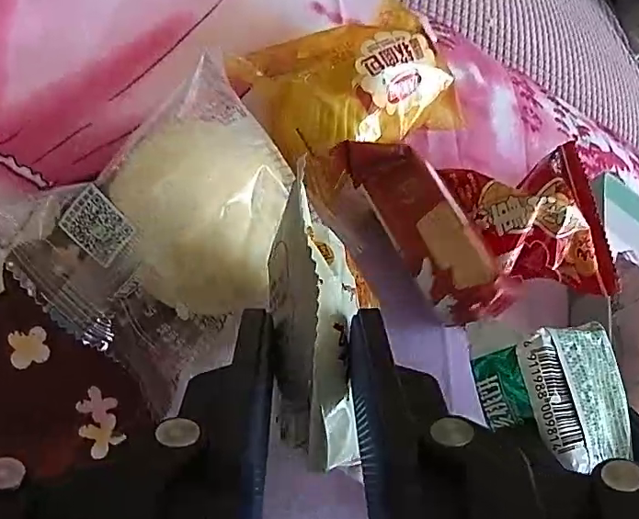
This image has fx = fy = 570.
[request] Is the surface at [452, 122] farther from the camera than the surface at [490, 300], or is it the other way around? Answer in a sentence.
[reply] I'd go with the surface at [452, 122].
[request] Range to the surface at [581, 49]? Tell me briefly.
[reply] About 42.3 cm from the camera.
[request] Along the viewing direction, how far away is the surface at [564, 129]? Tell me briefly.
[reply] Depth: 33.8 cm.
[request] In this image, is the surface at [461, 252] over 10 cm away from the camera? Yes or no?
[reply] yes
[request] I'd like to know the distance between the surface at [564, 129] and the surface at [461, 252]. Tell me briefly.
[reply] approx 21.6 cm
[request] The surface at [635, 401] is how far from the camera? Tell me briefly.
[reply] Maybe 21.2 cm.
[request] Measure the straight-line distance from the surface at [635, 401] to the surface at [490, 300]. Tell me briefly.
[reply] Around 10.5 cm, point to point.
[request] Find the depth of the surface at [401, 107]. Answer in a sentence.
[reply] The camera is 21.5 cm from the surface at [401, 107].
